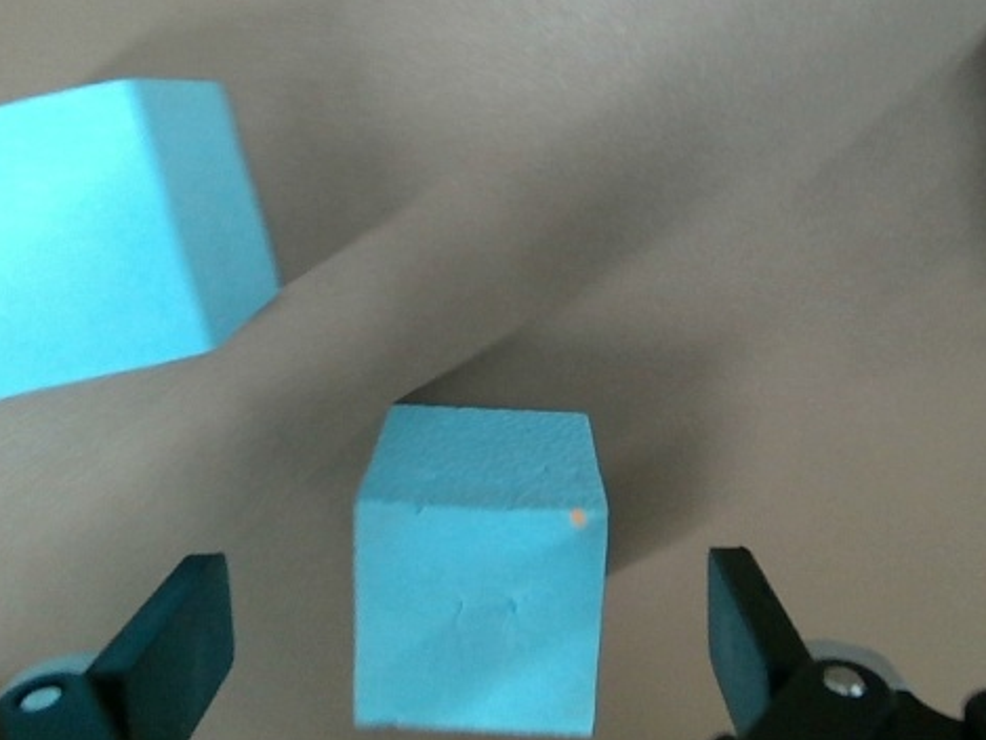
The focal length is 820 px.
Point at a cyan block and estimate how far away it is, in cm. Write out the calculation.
Pixel: (78, 234)
Edges: (37, 97), (103, 373)
Span in the image = sqrt((103 - 37)^2 + (373 - 97)^2) = 284 px
Actual span ≈ 6.1 cm
Distance = focal length * actual span / span in the image = 820 * 6.1 / 284 = 17.6 cm
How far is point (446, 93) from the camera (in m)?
0.23
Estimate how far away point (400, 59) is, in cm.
22.3
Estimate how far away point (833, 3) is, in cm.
22.0
